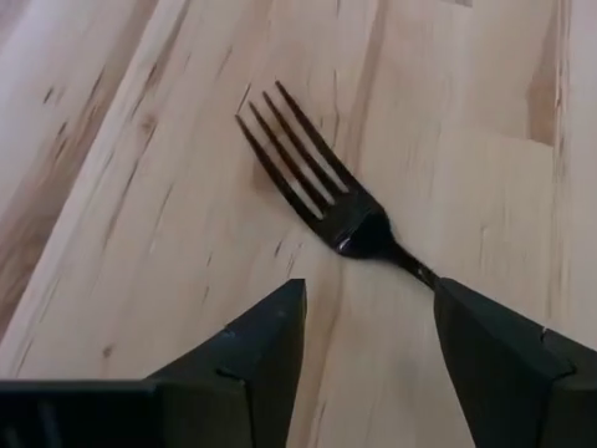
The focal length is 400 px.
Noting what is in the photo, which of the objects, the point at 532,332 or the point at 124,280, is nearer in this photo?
the point at 532,332

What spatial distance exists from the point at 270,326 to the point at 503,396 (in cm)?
4.4

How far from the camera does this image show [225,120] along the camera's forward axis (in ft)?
0.509

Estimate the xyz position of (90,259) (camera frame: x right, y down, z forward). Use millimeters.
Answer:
(-67, 12, 137)

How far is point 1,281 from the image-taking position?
0.439 feet

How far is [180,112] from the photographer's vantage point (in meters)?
0.155

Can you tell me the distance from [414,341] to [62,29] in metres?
0.175

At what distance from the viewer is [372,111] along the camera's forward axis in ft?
0.526

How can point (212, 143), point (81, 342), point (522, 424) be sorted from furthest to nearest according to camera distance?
point (212, 143) > point (81, 342) > point (522, 424)

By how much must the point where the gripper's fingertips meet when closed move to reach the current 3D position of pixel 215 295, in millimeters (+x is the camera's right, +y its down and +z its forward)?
(-48, 4, 28)

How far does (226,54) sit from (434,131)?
8.9cm

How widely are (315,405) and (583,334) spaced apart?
102 millimetres

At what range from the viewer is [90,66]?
6.25 inches

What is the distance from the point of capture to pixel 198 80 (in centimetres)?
16.0

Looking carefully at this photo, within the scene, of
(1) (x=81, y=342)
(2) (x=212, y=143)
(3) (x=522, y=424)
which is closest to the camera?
(3) (x=522, y=424)

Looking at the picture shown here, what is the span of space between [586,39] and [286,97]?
0.489ft

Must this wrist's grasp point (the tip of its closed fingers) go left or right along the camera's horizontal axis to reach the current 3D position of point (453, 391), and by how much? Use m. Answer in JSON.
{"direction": "right", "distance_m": 0.031}

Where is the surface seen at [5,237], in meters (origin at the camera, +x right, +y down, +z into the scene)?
(-0.093, 0.004, 0.138)

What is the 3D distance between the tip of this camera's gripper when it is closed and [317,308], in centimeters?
3.3

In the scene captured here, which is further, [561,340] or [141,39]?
[141,39]

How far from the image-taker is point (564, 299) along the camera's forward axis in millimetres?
141

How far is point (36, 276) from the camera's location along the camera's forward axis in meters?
0.135

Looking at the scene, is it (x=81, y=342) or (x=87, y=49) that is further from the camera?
(x=87, y=49)

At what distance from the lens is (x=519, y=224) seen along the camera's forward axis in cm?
14.9

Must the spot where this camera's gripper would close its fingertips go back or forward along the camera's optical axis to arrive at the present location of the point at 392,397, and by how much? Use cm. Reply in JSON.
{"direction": "forward", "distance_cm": 2.1}

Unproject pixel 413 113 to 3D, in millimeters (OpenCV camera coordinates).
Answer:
(47, -45, 161)

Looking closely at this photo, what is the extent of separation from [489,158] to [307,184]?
0.247ft
